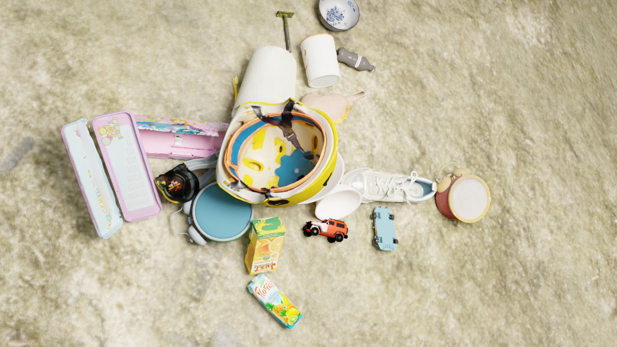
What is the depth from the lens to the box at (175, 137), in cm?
89.9
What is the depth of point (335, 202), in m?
0.973
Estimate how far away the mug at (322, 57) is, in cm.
106.5
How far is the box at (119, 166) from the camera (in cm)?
80.9
